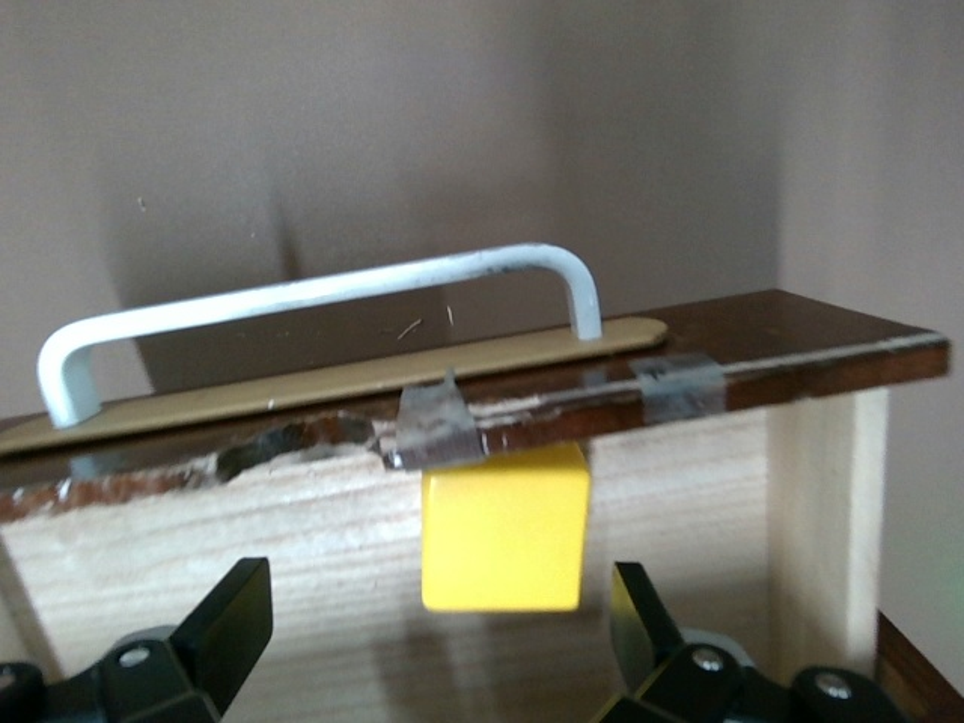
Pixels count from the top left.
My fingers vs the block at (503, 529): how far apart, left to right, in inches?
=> right: 0.6 in
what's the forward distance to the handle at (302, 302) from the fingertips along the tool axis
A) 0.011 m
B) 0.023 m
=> A
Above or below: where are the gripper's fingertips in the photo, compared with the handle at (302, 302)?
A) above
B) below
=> B
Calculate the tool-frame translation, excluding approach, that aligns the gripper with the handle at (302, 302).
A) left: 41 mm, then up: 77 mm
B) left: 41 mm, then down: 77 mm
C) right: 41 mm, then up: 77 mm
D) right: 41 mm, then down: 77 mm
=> A
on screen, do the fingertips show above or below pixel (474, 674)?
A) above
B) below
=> A
